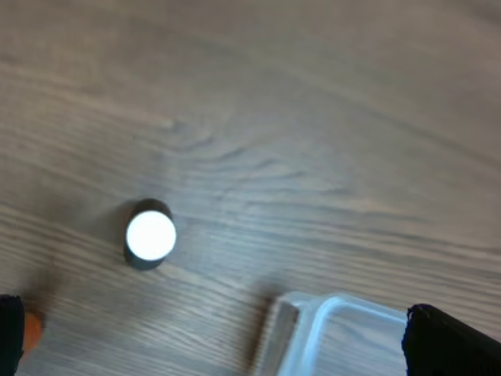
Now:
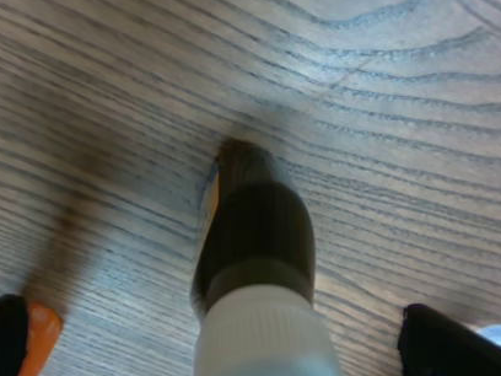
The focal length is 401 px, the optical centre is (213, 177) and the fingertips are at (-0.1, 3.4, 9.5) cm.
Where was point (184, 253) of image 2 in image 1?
[117, 269]
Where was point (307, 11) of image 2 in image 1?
[167, 145]
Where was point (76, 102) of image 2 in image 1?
[61, 190]
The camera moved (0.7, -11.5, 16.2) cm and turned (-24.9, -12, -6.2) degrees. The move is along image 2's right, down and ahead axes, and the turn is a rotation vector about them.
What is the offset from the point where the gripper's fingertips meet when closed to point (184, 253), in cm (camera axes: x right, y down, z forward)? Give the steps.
Match in image 1: (117, 269)
Lens distortion: small
Corrected for the turn = (117, 269) rotated by (24.9, 12, 6.2) degrees = (204, 85)
Shift in y = 85 − 253 = -168 px
Pixels from centre = 85 − 177 = -92 px
Depth = (focal length × move down − pixels from centre × move ahead) ÷ shift = (401 × (-11.5) − (-92) × 16.2) ÷ (-168) = (-4611.5 − (-1490.4)) ÷ (-168) = -3121.1 ÷ (-168) = 18.6 cm
Right of the camera = (x − centre x) × depth ÷ focal length = (184 − 213) × 18.6 ÷ 401 = -1.3 cm
Down from the camera = (y − centre y) × depth ÷ focal length = (253 − 177) × 18.6 ÷ 401 = 3.5 cm
From the fingertips = (right, down, depth) − fingertips = (-1.3, 3.5, 18.6) − (-0.1, 3.4, 9.5) = (-1.2, 0.1, 9.1) cm
If I closed now, would that point be between the fingertips? no
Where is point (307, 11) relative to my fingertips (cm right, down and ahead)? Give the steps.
Match in image 1: (167, 145)
Lens distortion: small
Corrected for the turn = (167, 145) rotated by (24.9, 12, 6.2) degrees = (267, -51)
Shift in y = -51 − 11 = -62 px
Pixels from centre = -51 − 177 = -228 px
Depth = (focal length × move down − pixels from centre × move ahead) ÷ shift = (401 × (-11.5) − (-228) × 16.2) ÷ (-62) = (-4611.5 − (-3693.6)) ÷ (-62) = -917.9 ÷ (-62) = 14.8 cm
Right of the camera = (x − centre x) × depth ÷ focal length = (307 − 213) × 14.8 ÷ 401 = 3.5 cm
Down from the camera = (y − centre y) × depth ÷ focal length = (11 − 177) × 14.8 ÷ 401 = -6.1 cm
From the fingertips = (right, down, depth) − fingertips = (3.5, -6.1, 14.8) − (-0.1, 3.4, 9.5) = (3.6, -9.5, 5.3) cm
If I closed now, would that point be between the fingertips? no
